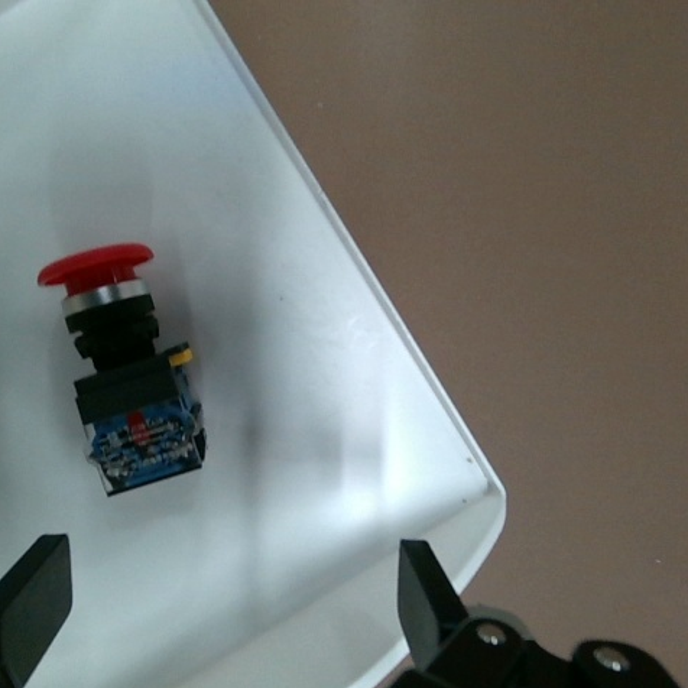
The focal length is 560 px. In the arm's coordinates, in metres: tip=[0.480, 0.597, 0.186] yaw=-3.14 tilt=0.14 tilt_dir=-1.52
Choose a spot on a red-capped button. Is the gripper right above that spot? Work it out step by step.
Red-capped button: at (94, 268)
Spot straight below the gripper: (248, 507)
Error right in the picture ≈ -0.048 m
Error up in the picture ≈ 0.087 m
Picture right, in the arm's axes = (cos(yaw), sin(yaw)) = (cos(-3.14), sin(-3.14)) = (-1.000, -0.002)
Picture up, in the arm's axes = (-sin(yaw), cos(yaw)) = (0.002, -1.000)
Move = error right × picture right + error up × picture up = -0.048 × (-1.000, -0.002) + 0.087 × (0.002, -1.000) = (0.048, -0.087) m
Goal = tip + move = (0.480, 0.597) + (0.048, -0.087) = (0.528, 0.510) m
Length of the move = √(0.048² + (-0.087)²) = 0.099 m
Lined up (within 0.02 m)? 0.099 ≥ 0.02, so no
